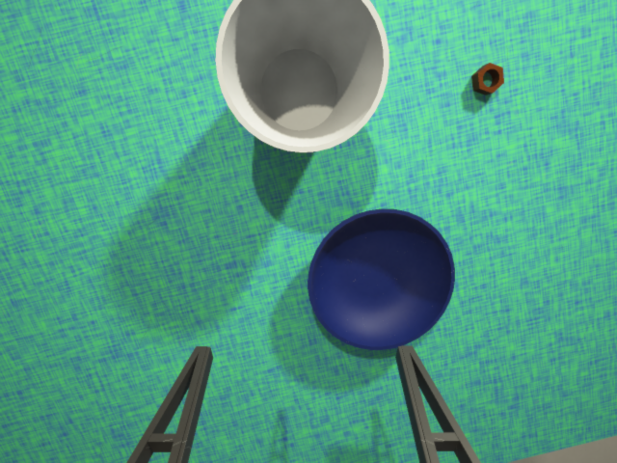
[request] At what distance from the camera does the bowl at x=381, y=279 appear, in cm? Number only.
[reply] 30.3
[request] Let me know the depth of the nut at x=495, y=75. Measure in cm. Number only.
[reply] 27.2
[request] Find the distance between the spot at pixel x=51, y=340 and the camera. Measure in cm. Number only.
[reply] 30.4
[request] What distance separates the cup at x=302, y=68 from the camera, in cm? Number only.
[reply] 26.4
